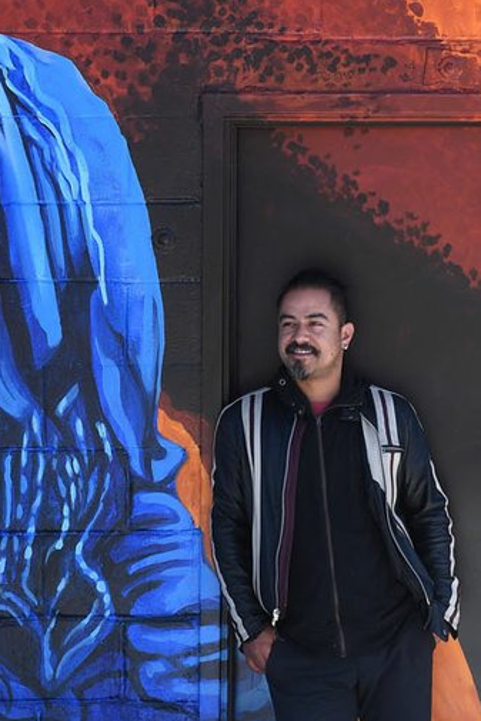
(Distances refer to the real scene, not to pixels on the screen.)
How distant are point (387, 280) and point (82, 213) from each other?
0.98 metres

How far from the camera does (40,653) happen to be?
4.81m

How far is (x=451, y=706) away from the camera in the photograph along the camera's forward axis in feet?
16.0

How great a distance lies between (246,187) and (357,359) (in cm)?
65

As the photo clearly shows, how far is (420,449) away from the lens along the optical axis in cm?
451

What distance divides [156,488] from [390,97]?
55.2 inches

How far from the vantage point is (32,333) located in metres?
4.76

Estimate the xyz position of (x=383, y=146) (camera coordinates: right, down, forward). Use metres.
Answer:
(0.45, -0.68, 4.79)

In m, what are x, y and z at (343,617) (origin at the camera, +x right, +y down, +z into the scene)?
(0.30, 0.73, 4.48)

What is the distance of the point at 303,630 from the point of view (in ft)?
14.8

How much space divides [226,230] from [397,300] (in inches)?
23.2

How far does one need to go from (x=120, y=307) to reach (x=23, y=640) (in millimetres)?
1055

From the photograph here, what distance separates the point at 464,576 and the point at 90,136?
5.91 ft

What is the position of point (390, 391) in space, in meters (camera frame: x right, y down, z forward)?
(0.45, 0.09, 4.63)

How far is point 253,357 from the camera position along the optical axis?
486cm

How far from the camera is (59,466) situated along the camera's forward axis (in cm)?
478

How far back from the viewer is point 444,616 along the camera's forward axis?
4.48 metres

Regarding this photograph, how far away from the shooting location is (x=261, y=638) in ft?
14.7
